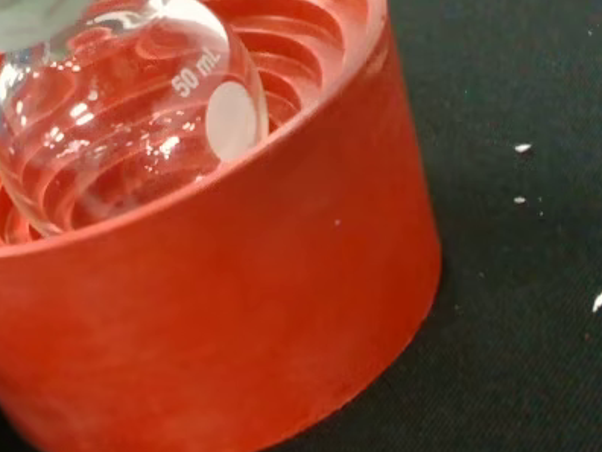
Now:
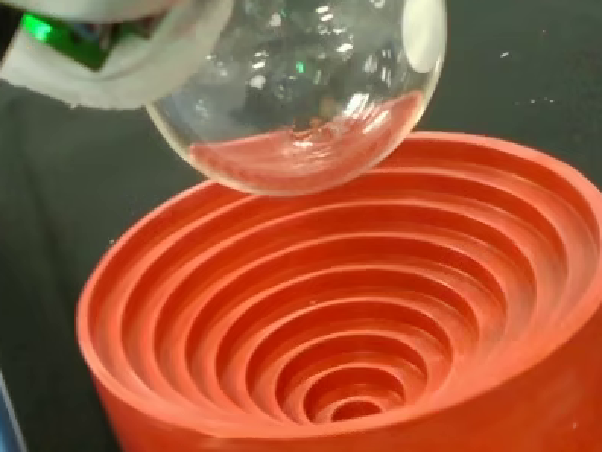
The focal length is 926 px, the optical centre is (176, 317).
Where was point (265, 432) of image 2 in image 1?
[6, 252]
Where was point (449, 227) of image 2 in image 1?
[264, 49]
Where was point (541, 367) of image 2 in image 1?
[275, 155]
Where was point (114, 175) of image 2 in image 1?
hidden
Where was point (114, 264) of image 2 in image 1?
out of view
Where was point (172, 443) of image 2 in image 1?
out of view
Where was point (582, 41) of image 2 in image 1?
out of view
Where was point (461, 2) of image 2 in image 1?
out of view
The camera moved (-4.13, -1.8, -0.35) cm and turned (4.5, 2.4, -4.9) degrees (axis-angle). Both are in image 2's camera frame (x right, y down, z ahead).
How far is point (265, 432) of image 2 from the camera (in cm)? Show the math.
Match in image 1: (6, 252)
Lens distortion: small
With the camera's turn undone = (6, 252) rotated by (-4.5, -2.4, 4.9) degrees = (-31, 308)
Shift in x = -31 - 265 = -296 px
Pixels from centre = -31 - 176 = -207 px
Depth = (focal length * move right - pixels from centre * move ahead) / shift = (926 * (-4.13) - (-207) * (-0.35)) / (-296) = (-3824.38 - 72.45) / (-296) = -3896.83 / (-296) = 13.2 cm
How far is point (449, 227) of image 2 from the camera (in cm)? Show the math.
Match in image 1: (264, 49)
Lens distortion: small
With the camera's turn undone = (264, 49) rotated by (-4.5, -2.4, 4.9) degrees = (243, 134)
Shift in x = 243 - 449 = -206 px
Pixels from centre = 243 - 176 = 67 px
Depth = (focal length * move right - pixels from centre * move ahead) / shift = (926 * (-4.13) - 67 * (-0.35)) / (-206) = (-3824.38 - (-23.45)) / (-206) = -3800.93 / (-206) = 18.5 cm
